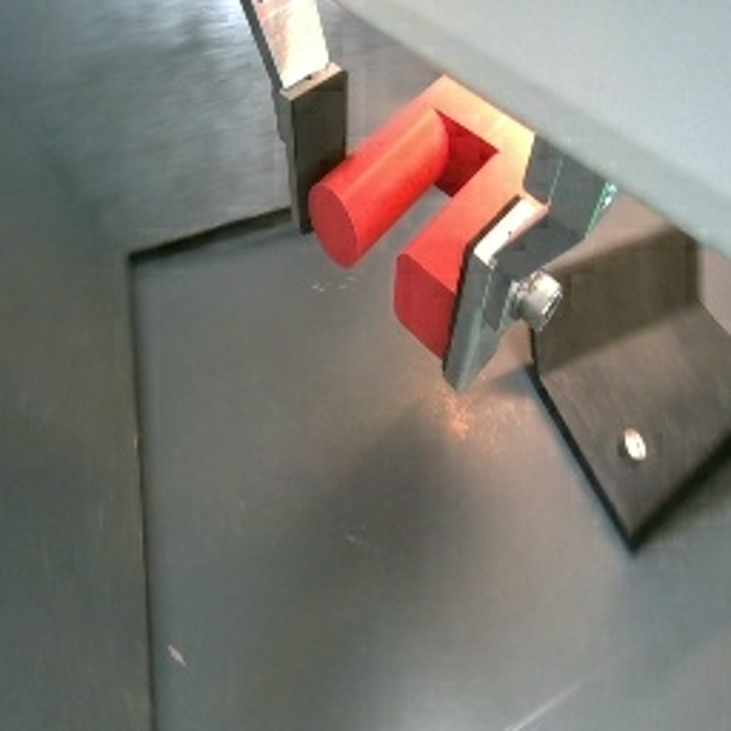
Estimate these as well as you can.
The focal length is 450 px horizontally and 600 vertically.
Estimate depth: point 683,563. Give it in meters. The camera is 0.202 meters from point 683,563.
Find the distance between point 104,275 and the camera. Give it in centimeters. Around 25.2 centimeters.
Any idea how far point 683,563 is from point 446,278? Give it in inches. Looks like 6.5 inches.
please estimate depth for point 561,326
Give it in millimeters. That's 240 millimeters.
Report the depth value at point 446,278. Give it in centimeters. Its depth is about 13.3 centimeters.
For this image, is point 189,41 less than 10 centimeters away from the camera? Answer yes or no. No
